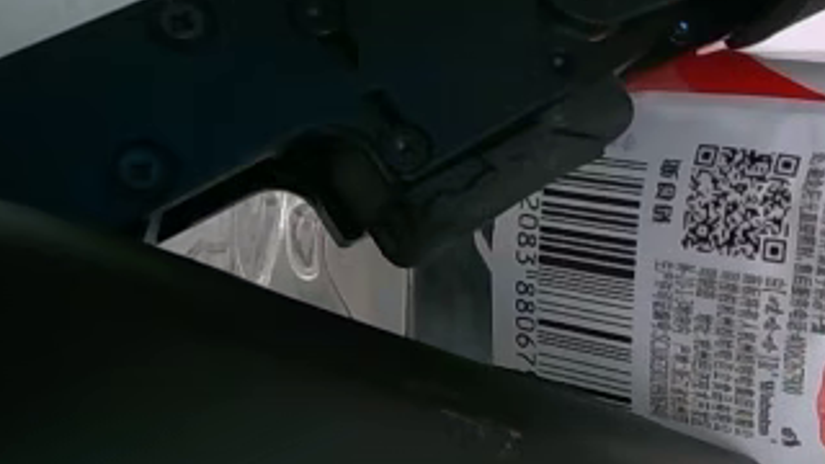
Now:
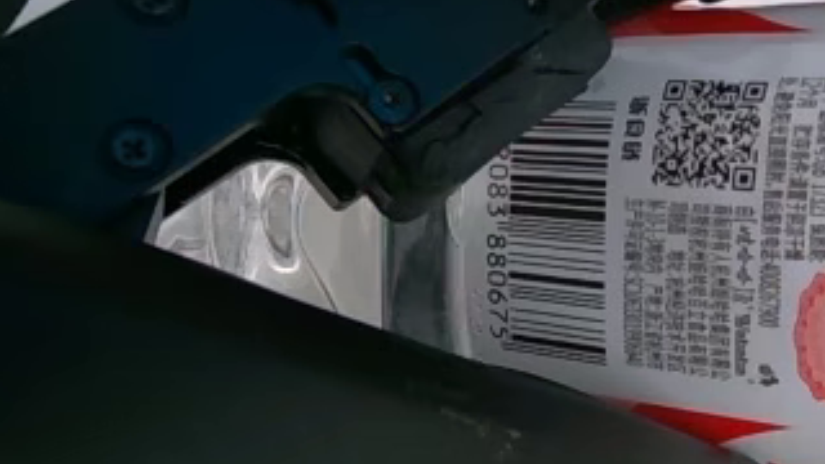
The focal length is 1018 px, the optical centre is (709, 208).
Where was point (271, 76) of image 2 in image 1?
on the gripper
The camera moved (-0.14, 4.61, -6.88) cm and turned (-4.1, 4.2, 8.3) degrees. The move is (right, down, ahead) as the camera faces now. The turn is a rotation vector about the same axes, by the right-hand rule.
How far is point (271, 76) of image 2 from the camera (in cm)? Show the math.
Same point in image 1: it moves with the camera, so can't triangulate
Depth: about 7.1 cm
